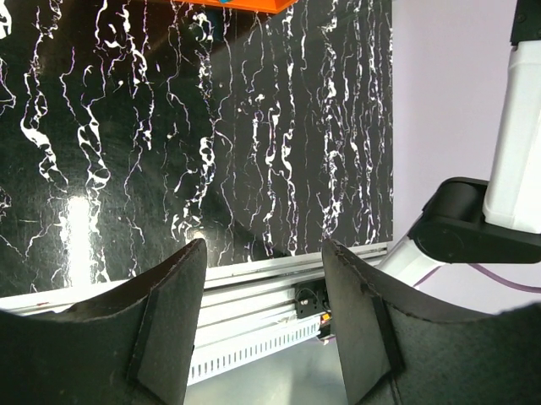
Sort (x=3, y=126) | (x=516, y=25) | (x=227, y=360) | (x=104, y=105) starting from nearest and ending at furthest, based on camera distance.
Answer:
1. (x=516, y=25)
2. (x=3, y=126)
3. (x=104, y=105)
4. (x=227, y=360)

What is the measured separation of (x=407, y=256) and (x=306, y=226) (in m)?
0.250

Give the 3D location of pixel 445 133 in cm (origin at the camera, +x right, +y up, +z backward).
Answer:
(42.8, 17.7, -80.5)

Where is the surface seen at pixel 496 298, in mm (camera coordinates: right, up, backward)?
(512, -212, -742)

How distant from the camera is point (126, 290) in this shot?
89 mm

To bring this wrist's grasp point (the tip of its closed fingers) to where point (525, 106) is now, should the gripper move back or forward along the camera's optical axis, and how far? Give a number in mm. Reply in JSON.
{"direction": "forward", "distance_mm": 105}

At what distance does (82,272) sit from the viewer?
39.6cm

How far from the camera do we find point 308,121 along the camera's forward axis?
660mm

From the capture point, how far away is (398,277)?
467 mm

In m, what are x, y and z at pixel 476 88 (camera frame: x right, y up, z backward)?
(0.474, 0.273, -0.755)

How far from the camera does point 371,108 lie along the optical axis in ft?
2.665

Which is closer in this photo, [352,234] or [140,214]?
[140,214]

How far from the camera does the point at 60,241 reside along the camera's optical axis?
381mm

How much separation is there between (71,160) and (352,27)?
2.205 ft

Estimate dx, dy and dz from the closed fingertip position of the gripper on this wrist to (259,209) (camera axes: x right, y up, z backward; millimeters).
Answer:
(-20, 12, -428)

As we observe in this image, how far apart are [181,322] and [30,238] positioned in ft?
1.144

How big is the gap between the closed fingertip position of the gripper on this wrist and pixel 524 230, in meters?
0.285

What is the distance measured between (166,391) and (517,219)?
335mm

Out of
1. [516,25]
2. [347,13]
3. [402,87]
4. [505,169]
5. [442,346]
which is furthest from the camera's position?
[402,87]

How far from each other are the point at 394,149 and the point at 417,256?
1.775 feet

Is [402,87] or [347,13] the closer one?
[347,13]

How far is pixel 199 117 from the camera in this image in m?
0.500

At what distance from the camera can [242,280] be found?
556 mm

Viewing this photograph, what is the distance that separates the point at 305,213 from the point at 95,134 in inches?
15.52

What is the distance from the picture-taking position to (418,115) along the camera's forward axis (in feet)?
2.793

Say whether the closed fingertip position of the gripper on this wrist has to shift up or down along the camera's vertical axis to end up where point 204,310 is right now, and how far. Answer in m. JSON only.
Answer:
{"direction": "down", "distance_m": 0.142}

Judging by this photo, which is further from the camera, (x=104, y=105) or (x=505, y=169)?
(x=104, y=105)
